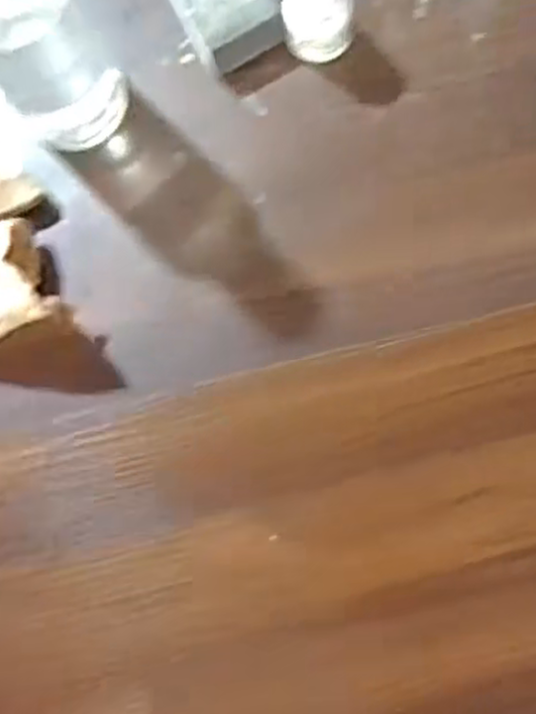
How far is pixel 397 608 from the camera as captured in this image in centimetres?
40.0

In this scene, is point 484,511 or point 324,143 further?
point 324,143

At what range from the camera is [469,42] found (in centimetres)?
44.1

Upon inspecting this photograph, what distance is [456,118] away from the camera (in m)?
0.431

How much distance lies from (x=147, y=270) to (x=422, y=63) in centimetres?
21.1

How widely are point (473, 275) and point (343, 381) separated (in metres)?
0.105

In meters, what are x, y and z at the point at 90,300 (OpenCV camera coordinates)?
(-0.103, -0.031, 0.441)

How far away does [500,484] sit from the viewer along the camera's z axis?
0.397m

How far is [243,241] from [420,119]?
0.132 metres

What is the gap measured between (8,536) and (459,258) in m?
0.312

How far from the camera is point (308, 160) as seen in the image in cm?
44.5

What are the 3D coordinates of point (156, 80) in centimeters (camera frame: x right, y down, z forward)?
(-6.6, -16.9, 46.8)

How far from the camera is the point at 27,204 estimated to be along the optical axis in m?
0.446

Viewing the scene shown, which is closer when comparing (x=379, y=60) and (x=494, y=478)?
(x=494, y=478)

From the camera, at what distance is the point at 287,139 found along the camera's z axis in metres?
0.449

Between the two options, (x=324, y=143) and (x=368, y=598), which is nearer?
(x=368, y=598)

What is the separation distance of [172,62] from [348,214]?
5.77 inches

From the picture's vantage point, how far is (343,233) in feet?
1.433

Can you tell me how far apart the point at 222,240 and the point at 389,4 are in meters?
0.185

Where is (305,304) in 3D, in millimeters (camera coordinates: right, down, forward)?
(24, -31, 435)

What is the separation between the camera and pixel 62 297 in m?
0.441
